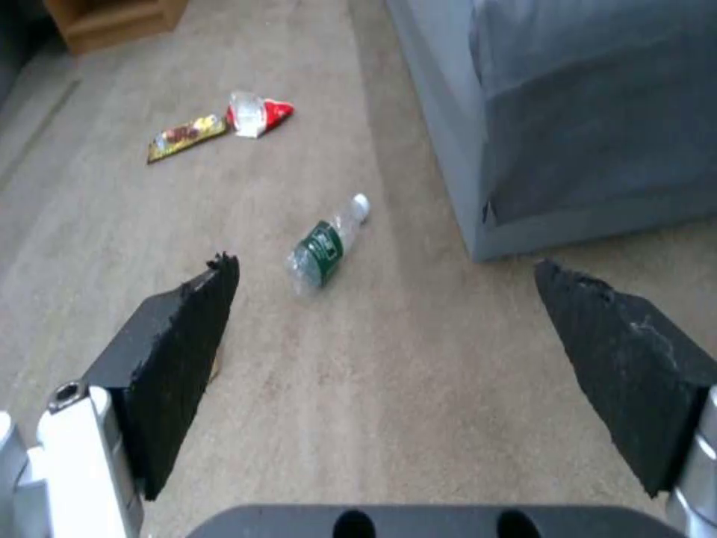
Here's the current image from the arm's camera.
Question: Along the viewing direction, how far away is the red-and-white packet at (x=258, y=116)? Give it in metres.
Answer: 0.871 m

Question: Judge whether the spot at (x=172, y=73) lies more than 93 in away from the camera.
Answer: no

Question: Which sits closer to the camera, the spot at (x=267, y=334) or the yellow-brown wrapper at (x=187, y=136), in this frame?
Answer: the spot at (x=267, y=334)

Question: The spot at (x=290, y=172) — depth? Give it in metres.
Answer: 0.778 m

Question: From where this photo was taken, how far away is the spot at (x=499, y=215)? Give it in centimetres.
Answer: 43.2 cm

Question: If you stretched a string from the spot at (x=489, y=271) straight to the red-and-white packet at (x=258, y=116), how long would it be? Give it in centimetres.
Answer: 60.8 cm

